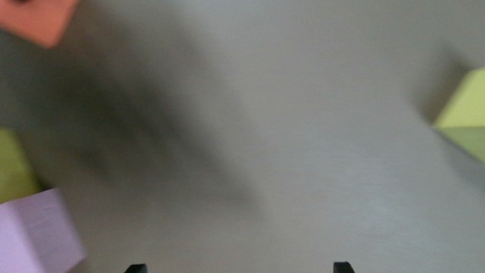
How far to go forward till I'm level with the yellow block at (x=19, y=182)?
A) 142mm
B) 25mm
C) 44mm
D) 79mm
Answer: D)
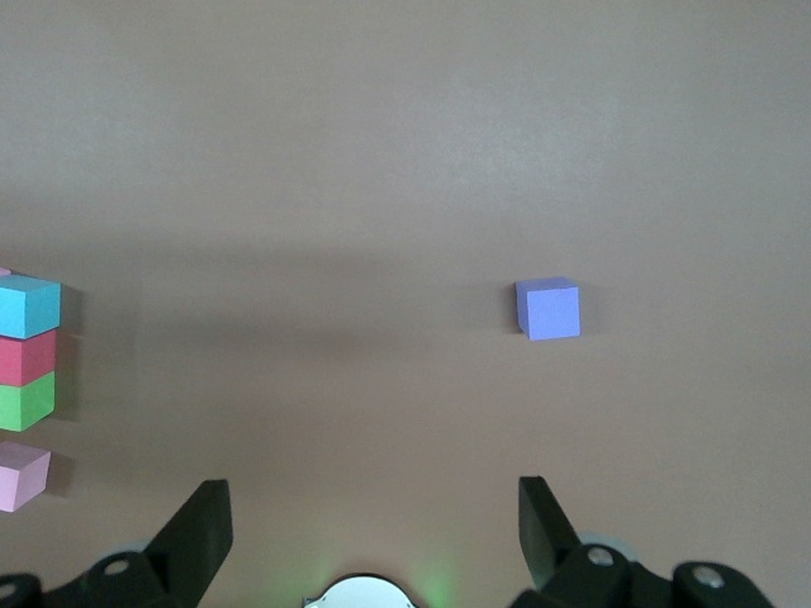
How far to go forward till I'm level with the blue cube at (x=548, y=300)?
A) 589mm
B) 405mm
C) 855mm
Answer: B)
